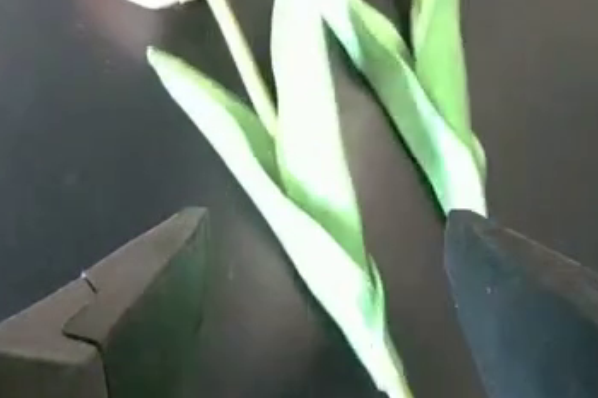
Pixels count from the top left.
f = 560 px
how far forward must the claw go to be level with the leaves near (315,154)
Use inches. 1.2 inches
